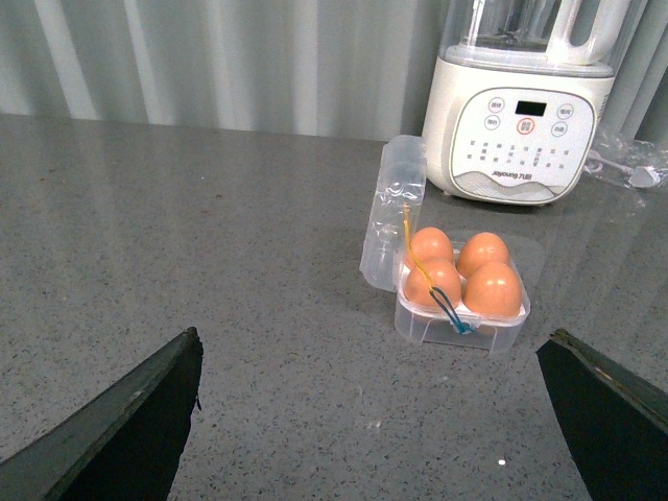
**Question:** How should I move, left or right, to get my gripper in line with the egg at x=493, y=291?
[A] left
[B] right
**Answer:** [B] right

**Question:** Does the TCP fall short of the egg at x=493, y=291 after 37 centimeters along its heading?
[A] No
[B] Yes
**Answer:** [A] No

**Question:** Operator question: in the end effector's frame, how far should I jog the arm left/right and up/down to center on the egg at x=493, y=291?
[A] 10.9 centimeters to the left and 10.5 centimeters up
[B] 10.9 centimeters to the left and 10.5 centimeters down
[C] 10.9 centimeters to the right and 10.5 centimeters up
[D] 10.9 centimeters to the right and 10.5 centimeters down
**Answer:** [D] 10.9 centimeters to the right and 10.5 centimeters down

